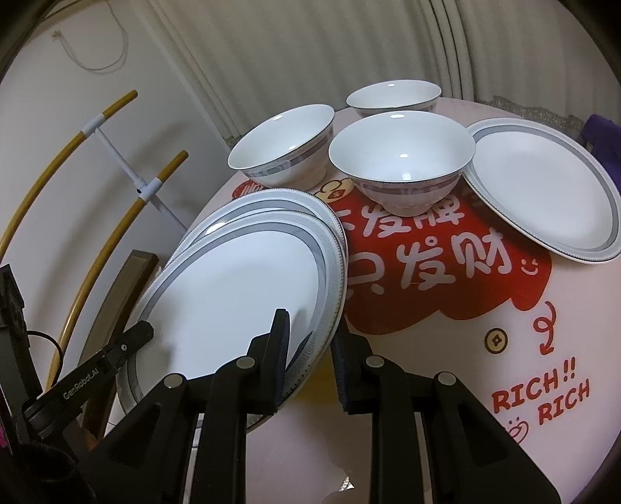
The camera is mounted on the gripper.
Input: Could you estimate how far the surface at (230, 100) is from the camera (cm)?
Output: 110.0 cm
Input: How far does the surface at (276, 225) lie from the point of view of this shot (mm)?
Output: 160 mm
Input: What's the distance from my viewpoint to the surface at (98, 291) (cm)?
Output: 89.8 cm
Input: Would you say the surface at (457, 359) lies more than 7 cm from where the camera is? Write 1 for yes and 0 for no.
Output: 1
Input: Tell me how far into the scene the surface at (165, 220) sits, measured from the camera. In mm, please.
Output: 1229 mm
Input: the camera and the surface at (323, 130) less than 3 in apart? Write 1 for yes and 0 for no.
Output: 0
